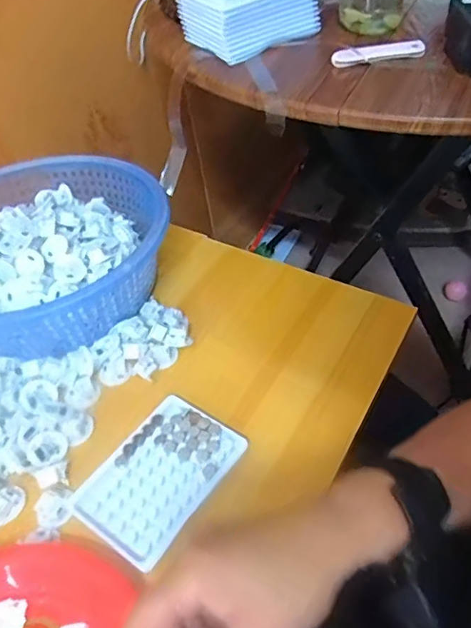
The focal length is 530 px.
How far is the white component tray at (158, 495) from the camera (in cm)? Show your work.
Edge pixels: (205, 412), (103, 542)
Actual size: about 14.4 cm
Size in the image = sqrt((205 - 103)^2 + (542 - 412)^2) = 165 px
Depth = focal length * actual size / size in the image = 530 * 14.4 / 165 = 46.3 cm
